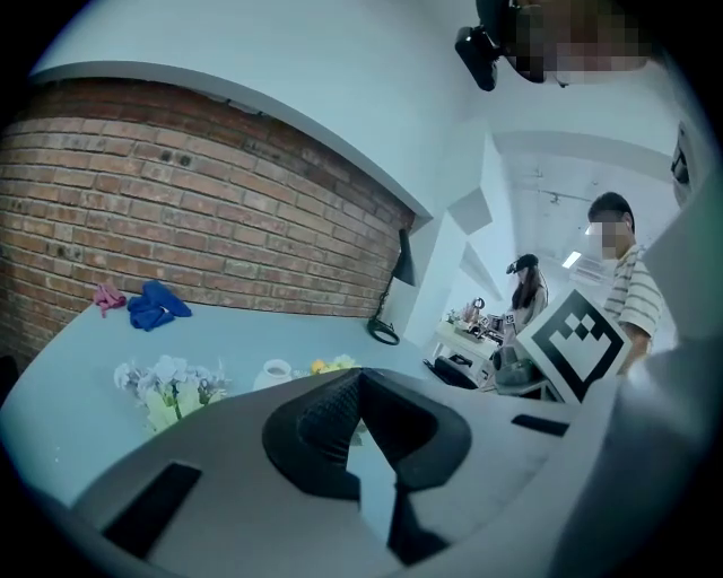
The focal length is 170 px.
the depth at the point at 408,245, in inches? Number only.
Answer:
30.6
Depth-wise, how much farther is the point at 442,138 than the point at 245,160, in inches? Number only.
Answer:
12.9
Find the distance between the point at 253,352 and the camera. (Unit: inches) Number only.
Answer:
14.7
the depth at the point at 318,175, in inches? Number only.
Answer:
22.7
